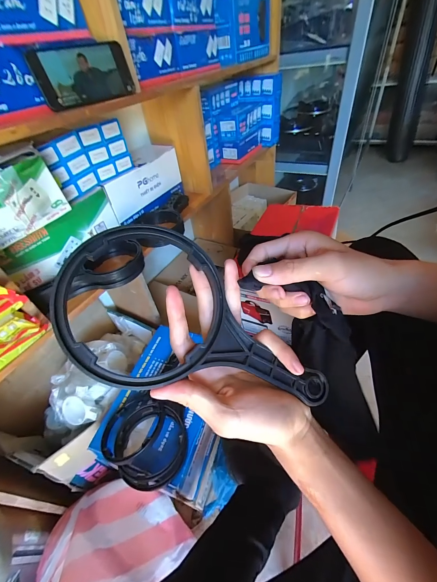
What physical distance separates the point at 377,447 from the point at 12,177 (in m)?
0.717

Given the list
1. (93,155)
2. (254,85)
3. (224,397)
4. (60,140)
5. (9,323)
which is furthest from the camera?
(254,85)

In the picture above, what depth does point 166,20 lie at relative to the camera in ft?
2.002

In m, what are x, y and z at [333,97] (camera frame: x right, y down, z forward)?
(0.819, -1.384, 1.801)

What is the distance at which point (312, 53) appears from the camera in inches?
40.79

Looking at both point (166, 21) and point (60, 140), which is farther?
point (166, 21)

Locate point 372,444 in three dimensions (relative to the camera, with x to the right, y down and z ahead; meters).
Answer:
(0.246, 0.245, 0.403)

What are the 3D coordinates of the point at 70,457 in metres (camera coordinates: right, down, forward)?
(-0.321, 0.362, 0.548)

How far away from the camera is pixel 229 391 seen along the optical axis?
0.204m

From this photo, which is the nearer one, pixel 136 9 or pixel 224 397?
pixel 224 397

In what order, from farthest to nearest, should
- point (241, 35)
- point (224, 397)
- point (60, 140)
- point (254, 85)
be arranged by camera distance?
1. point (254, 85)
2. point (241, 35)
3. point (60, 140)
4. point (224, 397)

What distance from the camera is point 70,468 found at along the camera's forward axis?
1.832 feet

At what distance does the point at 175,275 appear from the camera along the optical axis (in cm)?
110.5

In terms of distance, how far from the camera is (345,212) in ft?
6.245

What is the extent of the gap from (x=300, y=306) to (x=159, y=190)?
64.3 centimetres

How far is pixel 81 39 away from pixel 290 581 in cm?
89.0

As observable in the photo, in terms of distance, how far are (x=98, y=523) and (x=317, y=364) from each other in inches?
25.36

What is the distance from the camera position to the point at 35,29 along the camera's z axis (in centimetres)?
40.3

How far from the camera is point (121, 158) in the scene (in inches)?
24.41

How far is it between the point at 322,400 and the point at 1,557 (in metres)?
0.704

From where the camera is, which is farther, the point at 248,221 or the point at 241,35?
the point at 248,221

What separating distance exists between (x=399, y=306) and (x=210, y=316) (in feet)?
0.612

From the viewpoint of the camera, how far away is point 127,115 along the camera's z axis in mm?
642
